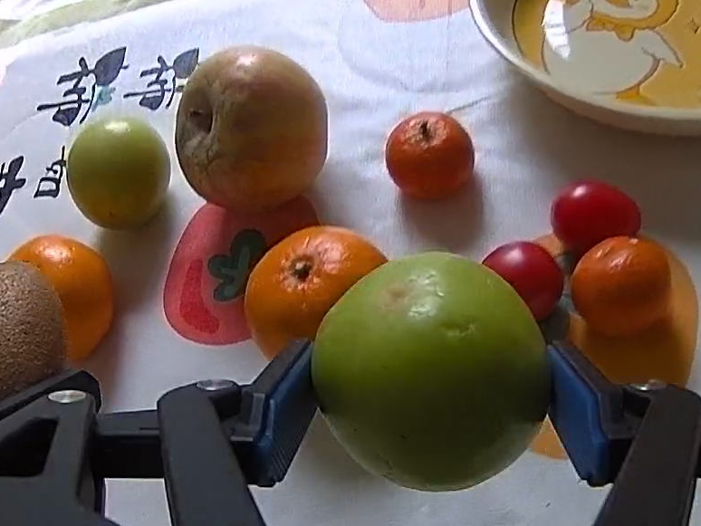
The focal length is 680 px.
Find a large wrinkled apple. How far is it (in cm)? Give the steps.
Position in the image: (253, 112)
Endpoints: (250, 46), (250, 211)
Apparent size = 211 - 46 = 165 px
Physical size ~ 7.1 cm
Distance from the camera = focal length * physical size / apparent size = 680 * 7.1 / 165 = 29.3 cm
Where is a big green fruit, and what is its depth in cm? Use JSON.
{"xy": [428, 362], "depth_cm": 11.5}
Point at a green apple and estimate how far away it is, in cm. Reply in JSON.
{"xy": [117, 162], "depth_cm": 29.9}
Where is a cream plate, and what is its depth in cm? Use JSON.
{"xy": [655, 6], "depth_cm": 34.1}
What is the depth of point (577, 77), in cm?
32.0
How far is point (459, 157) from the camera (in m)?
0.285
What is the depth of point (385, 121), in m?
0.336
